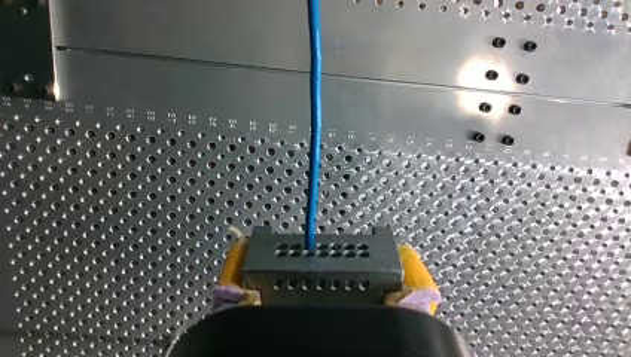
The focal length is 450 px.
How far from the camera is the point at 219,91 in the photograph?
436 mm

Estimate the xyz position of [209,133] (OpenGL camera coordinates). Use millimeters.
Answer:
(-108, 58, -448)

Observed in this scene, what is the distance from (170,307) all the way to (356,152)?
0.273 metres

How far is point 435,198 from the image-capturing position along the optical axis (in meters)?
0.472

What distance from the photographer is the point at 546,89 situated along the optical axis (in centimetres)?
43.8

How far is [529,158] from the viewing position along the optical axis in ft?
1.507

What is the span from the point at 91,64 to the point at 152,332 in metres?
0.299

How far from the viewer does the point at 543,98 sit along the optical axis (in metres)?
0.441

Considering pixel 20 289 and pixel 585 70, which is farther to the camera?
pixel 20 289

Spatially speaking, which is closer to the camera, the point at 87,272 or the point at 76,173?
the point at 76,173

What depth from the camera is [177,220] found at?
47.7cm

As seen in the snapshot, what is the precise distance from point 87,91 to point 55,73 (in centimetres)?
3.1

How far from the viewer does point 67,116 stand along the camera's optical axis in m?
0.442

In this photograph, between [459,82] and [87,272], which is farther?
[87,272]

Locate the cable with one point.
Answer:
(314,134)

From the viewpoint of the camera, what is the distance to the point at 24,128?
0.445m

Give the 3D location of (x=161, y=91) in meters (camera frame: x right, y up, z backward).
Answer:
(-0.151, 0.096, -0.435)

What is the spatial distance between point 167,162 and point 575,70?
41.1 cm
